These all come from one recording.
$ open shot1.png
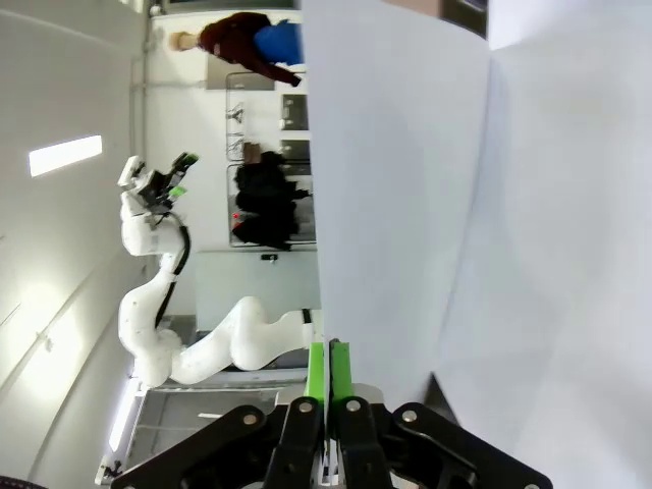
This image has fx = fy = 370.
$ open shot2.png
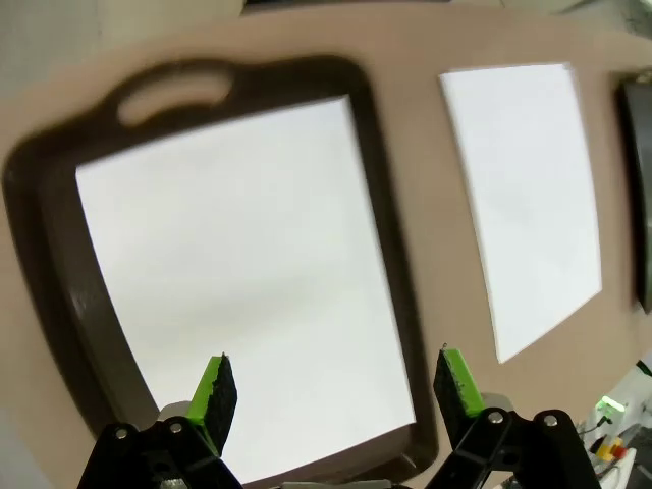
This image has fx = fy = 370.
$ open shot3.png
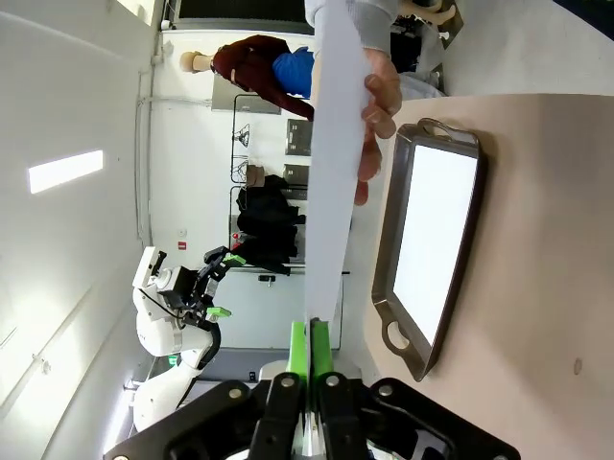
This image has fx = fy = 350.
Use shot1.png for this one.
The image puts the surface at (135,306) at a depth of ninety-four centimetres.
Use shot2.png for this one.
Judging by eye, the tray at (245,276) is twenty-seven centimetres from the camera.
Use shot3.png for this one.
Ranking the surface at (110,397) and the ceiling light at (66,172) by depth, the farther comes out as the surface at (110,397).
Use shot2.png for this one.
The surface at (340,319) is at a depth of thirty centimetres.
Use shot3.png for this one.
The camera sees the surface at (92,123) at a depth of two hundred forty-seven centimetres.
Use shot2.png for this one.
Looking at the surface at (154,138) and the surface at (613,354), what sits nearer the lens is the surface at (154,138).
